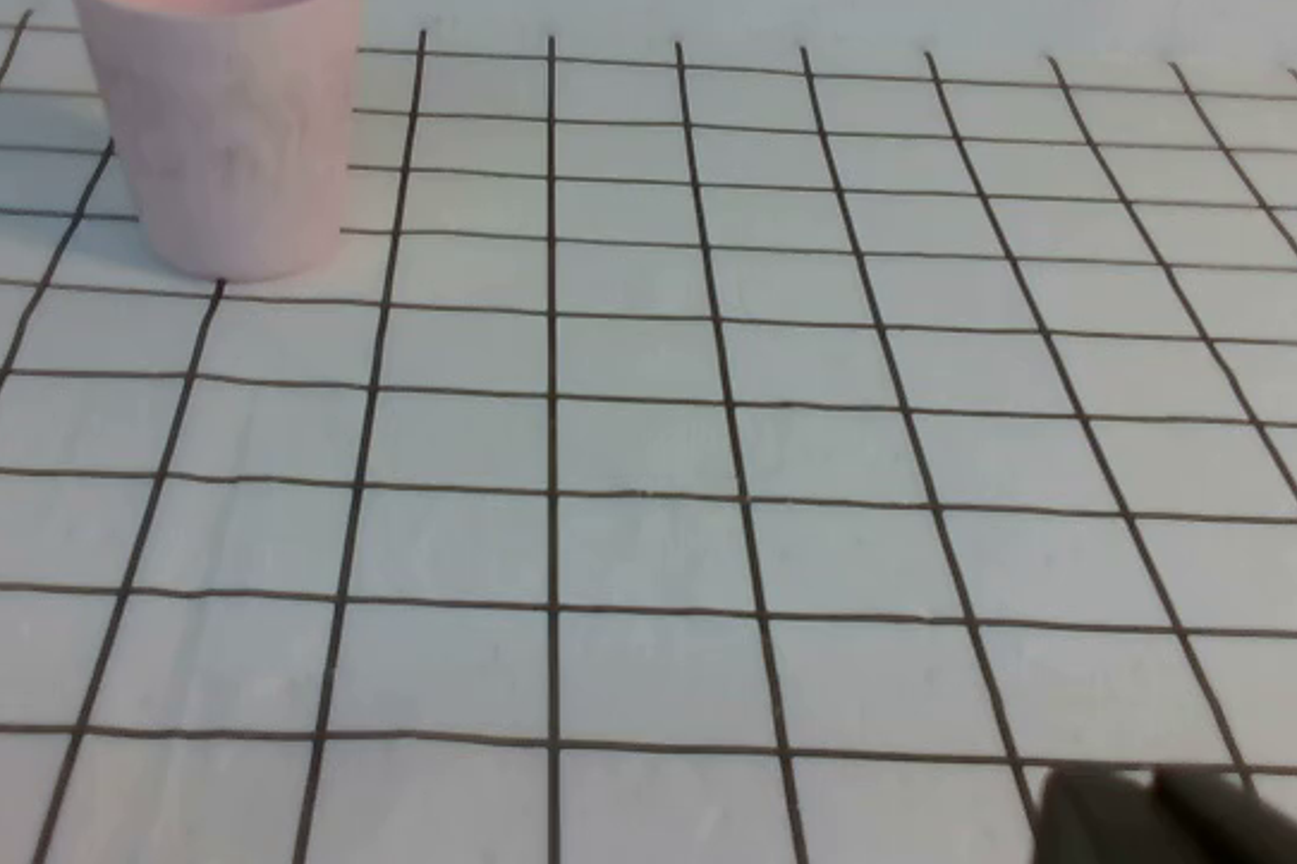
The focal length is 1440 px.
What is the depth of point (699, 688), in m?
0.290
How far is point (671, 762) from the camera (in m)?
0.277
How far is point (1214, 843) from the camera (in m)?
0.097
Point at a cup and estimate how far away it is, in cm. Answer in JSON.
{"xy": [216, 92], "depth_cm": 34.2}
